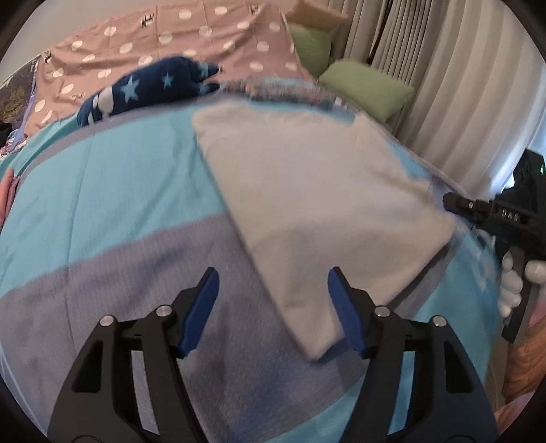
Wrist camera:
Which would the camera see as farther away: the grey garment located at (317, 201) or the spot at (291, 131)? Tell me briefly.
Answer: The spot at (291, 131) sits farther back.
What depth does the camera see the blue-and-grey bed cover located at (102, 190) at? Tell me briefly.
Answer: I'd say 15.7cm.
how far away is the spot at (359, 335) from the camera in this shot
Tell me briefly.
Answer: 6.5cm, roughly.
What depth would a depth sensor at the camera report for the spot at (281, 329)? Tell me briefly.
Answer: The depth is 11.3cm.
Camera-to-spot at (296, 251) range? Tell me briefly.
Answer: Its depth is about 13.7cm.
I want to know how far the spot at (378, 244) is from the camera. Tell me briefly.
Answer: That's 15.0cm.
